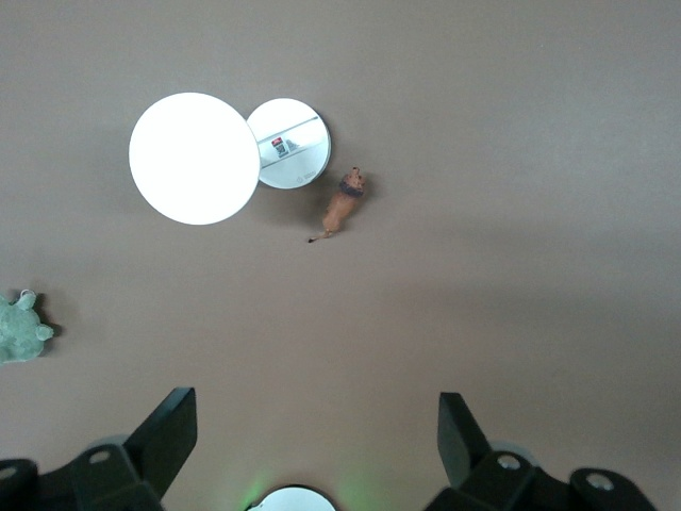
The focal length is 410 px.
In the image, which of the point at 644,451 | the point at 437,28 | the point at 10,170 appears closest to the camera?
the point at 437,28

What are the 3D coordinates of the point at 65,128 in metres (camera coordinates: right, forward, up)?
(-0.406, 0.595, 0.192)

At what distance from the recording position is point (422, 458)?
68.4 cm

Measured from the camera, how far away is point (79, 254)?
2.092 ft

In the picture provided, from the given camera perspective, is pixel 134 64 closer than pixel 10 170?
Yes

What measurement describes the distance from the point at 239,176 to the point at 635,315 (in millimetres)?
602

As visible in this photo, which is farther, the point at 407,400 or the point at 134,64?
the point at 407,400

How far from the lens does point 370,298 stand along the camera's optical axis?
62.7cm

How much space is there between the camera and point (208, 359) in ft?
2.183

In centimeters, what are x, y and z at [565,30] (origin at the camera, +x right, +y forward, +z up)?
(28.9, 53.2, 29.9)

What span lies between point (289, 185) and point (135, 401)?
1.506ft

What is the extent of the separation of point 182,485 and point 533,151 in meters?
0.792

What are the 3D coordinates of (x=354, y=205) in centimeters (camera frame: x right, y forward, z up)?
(1.5, 54.8, 7.2)

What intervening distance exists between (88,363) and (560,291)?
0.760 metres

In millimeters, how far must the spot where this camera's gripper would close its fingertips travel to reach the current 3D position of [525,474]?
85

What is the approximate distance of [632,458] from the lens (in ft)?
2.176

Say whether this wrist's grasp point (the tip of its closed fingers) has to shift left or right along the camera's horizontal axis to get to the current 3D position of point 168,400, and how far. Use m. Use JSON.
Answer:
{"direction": "left", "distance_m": 0.049}

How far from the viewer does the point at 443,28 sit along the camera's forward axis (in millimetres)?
539

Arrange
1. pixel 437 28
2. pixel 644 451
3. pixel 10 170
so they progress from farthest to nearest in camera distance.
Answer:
pixel 644 451 > pixel 10 170 > pixel 437 28

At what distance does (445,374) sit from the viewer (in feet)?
2.123

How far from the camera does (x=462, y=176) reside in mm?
581

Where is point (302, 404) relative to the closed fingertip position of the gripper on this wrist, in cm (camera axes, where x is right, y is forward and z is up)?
(-5.7, 50.9, -17.3)

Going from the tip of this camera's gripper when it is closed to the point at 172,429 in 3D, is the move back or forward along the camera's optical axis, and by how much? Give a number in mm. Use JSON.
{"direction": "back", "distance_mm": 34}

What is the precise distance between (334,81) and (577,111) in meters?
0.331

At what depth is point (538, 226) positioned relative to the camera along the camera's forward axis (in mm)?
590

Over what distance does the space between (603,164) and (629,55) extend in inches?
5.46

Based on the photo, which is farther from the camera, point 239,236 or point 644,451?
point 644,451
